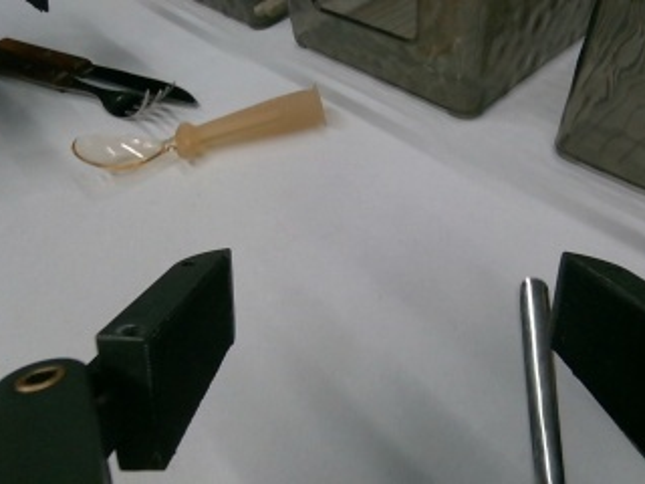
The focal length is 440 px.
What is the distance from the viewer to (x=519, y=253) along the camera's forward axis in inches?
6.49

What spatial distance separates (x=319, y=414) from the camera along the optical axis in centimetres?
14.0

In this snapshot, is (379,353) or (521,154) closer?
(379,353)

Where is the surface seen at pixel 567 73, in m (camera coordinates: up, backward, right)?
(0.093, -0.233, 0.135)

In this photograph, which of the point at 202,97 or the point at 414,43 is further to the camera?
the point at 202,97

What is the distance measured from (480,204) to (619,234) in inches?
2.11

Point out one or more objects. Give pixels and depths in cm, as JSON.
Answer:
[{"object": "thin metal handle", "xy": [539, 374], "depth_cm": 13.5}]

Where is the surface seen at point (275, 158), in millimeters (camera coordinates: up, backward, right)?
(43, -225, -24)

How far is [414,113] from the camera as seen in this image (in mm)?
230

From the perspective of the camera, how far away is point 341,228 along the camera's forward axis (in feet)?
0.616

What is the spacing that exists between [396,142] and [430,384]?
124 mm

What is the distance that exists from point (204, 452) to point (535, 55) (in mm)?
240

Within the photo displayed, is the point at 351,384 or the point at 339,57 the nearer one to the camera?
the point at 351,384

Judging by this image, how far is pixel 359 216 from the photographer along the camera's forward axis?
7.50 inches

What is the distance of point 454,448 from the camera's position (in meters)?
0.126

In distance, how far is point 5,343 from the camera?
179 mm

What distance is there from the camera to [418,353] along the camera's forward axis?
147 millimetres

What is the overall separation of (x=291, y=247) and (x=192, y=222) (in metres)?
0.052
